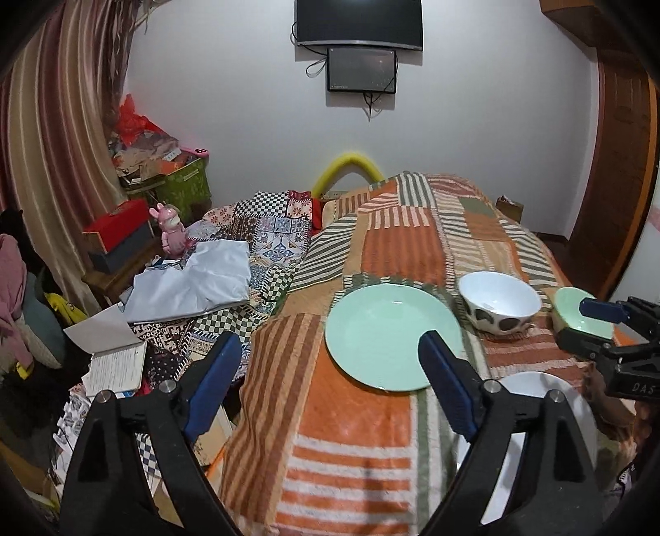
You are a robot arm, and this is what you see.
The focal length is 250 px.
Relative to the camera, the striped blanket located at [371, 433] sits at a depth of 215 mm.
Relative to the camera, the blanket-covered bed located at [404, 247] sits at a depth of 494 mm.
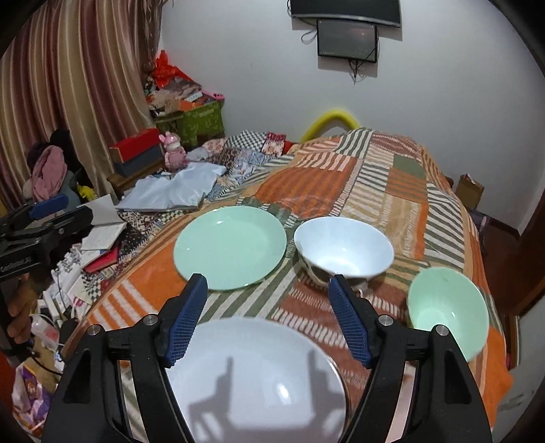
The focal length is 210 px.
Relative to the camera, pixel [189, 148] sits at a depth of 1472 mm.
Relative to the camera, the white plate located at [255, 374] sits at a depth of 177 mm.
